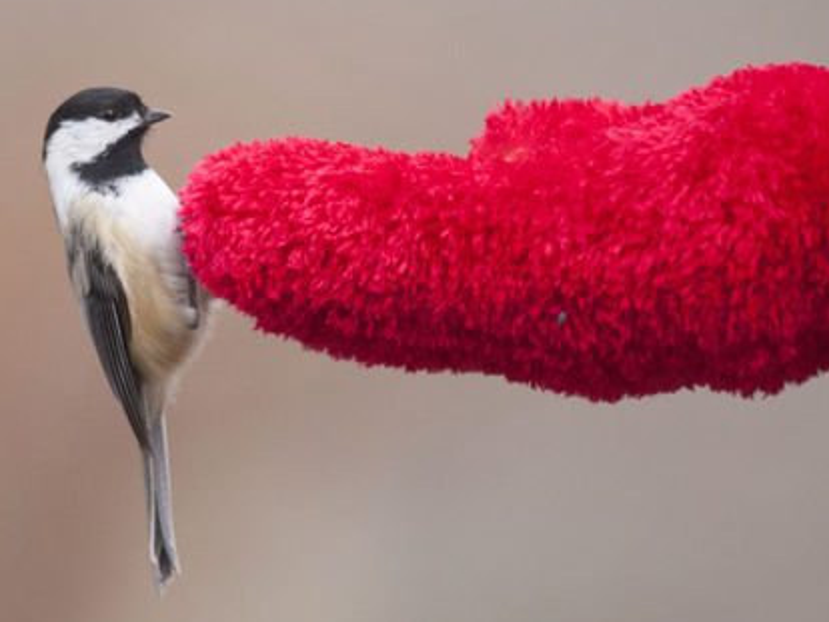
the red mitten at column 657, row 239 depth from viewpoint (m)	0.561
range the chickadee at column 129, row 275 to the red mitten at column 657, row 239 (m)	0.167
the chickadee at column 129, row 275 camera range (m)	0.657
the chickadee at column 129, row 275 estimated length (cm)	14.3
